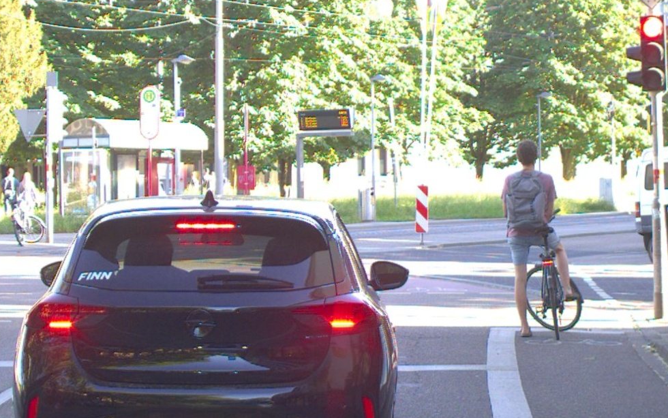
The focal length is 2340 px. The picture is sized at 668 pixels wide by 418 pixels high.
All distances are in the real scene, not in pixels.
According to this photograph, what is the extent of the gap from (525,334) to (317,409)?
1301 cm

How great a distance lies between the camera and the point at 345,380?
976 centimetres

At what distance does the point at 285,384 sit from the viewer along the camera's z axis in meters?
9.74

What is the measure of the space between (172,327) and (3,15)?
59.2 m

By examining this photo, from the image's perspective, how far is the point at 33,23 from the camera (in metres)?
68.1

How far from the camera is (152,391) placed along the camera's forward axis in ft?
31.5

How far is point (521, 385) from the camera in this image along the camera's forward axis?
17.3 m

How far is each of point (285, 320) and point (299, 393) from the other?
1.02 feet

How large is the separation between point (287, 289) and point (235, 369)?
409 millimetres

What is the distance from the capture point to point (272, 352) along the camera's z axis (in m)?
9.92

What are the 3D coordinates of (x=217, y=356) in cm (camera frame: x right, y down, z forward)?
(-49, 61, 977)

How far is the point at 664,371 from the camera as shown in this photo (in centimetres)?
1857

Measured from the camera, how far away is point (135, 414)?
9.74 metres

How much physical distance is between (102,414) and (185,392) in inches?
16.4

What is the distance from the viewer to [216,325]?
974cm

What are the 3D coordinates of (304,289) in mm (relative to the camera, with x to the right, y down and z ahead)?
(-127, 337, 9882)

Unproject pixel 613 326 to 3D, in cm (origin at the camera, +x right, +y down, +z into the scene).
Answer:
(291, 122, 2427)
